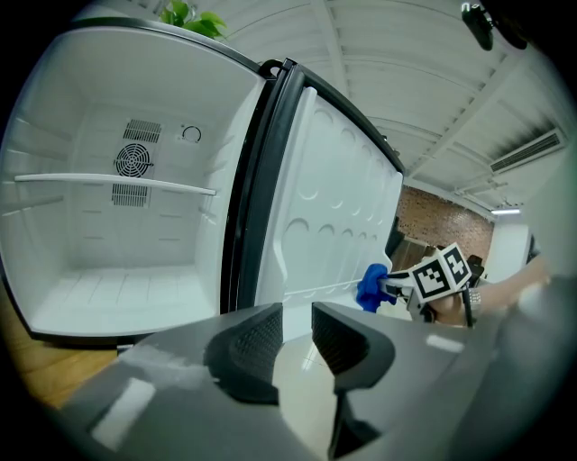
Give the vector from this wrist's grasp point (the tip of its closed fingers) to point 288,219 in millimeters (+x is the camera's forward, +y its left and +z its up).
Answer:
(77, 16, 74)

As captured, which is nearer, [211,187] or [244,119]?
[244,119]

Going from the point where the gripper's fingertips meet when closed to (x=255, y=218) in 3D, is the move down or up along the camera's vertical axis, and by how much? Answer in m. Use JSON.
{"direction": "up", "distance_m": 0.072}

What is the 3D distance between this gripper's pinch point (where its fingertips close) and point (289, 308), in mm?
147

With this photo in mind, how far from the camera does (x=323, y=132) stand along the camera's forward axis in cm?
17.5

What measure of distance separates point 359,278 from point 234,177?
1.106ft

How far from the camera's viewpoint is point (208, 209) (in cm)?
21.5

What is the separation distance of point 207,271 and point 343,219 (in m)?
0.267

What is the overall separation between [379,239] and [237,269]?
315mm

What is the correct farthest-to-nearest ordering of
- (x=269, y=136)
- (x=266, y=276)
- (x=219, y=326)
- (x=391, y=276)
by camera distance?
(x=391, y=276) > (x=266, y=276) > (x=269, y=136) > (x=219, y=326)

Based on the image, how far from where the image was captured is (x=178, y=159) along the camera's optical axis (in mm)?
245

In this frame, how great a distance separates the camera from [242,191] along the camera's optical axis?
5.98 inches

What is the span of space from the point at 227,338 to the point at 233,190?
0.581ft

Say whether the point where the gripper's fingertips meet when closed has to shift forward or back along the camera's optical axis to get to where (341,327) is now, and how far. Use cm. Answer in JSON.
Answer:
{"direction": "back", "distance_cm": 3.9}

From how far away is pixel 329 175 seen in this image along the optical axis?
0.199 metres

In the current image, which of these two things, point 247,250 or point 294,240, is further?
point 294,240

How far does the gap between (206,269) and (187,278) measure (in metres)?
0.097

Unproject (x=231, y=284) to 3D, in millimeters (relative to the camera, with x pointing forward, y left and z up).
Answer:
(177, 89, -73)

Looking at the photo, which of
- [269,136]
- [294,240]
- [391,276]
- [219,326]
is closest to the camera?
[219,326]

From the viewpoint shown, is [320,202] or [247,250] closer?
[247,250]

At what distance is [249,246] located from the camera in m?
0.164

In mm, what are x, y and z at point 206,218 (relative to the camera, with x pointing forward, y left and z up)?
(228, 164, 29)

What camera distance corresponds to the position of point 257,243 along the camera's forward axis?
16.7cm

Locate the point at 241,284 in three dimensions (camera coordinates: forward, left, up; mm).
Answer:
(174, 72, -70)

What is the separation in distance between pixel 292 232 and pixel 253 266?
7.1cm

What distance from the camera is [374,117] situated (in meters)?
1.668

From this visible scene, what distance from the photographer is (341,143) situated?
0.192m
